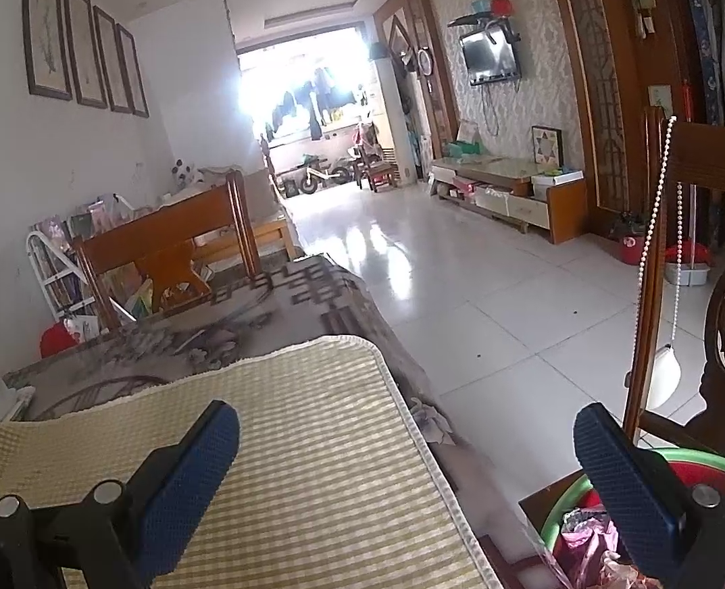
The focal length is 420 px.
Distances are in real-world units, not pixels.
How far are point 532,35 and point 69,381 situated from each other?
3.122 metres

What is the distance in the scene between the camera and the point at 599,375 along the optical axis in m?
1.306

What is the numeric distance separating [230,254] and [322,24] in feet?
13.448

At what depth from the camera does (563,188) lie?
2315mm

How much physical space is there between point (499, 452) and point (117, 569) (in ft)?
4.195

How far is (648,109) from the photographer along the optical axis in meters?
0.420

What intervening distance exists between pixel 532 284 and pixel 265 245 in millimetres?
1447

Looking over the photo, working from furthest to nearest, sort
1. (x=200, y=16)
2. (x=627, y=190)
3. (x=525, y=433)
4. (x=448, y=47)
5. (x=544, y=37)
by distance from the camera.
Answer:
1. (x=448, y=47)
2. (x=200, y=16)
3. (x=544, y=37)
4. (x=627, y=190)
5. (x=525, y=433)

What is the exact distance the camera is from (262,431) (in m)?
0.375

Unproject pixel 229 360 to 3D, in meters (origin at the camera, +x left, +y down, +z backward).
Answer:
(0.178, 0.087, -0.530)

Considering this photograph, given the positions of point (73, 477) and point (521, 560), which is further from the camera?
point (73, 477)

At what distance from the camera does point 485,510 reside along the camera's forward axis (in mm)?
243

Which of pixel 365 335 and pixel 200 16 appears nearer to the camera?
pixel 365 335

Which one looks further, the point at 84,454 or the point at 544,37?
the point at 544,37

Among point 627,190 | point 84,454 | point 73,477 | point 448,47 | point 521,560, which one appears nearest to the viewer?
point 521,560

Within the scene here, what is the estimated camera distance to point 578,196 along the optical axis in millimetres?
2345

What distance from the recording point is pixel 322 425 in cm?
36.5

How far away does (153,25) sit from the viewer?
106.18 inches

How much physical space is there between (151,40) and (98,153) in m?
1.807

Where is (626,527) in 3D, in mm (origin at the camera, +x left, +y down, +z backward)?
(-58, 53, -69)

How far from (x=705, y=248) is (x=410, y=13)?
12.673 ft

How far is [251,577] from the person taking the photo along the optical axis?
0.758ft

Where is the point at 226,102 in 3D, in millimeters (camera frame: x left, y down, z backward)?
(1267, -1722, -3347)
